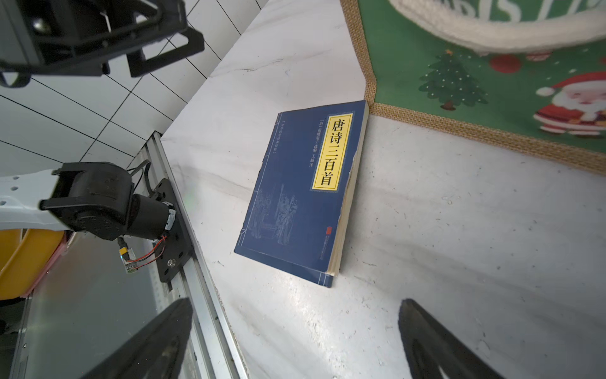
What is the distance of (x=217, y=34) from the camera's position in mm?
533

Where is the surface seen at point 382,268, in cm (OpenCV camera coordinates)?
(8.2, 6.9, 19.7)

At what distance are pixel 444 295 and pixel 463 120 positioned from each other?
147mm

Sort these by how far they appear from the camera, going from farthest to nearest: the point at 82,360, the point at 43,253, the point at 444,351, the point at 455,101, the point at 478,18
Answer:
the point at 43,253 > the point at 82,360 > the point at 455,101 > the point at 478,18 > the point at 444,351

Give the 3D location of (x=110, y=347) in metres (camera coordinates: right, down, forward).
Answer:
(-0.299, 0.240, 0.344)

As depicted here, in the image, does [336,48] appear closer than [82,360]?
Yes

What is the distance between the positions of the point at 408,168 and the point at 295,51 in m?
0.297

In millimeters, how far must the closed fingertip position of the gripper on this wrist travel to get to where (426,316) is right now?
52

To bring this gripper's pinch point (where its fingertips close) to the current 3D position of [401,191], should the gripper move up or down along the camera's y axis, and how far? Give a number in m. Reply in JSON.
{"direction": "up", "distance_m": 0.049}

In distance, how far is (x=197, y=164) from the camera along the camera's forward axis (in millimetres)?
416

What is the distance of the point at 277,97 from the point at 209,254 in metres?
0.261

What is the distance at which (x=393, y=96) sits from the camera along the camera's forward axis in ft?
0.770

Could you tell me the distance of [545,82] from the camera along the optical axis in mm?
140

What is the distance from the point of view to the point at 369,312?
0.189 metres

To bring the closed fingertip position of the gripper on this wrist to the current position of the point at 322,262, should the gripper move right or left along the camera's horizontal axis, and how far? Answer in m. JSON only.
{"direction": "right", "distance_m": 0.026}

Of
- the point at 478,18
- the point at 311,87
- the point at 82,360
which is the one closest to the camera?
the point at 478,18

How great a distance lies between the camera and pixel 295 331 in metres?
0.215

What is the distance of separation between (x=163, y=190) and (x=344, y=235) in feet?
1.229

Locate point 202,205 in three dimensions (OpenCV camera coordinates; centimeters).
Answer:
(-15.6, 2.6, 36.1)

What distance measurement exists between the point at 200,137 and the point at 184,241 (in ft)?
0.698

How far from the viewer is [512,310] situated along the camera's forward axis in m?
0.149

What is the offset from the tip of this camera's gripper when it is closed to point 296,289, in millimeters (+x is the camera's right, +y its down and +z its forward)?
(2, 51, 135)

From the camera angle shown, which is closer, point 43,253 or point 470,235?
point 470,235

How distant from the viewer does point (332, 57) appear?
332 millimetres

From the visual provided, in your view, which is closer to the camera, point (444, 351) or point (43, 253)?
point (444, 351)

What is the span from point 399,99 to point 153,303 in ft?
1.419

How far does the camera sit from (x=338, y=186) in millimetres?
221
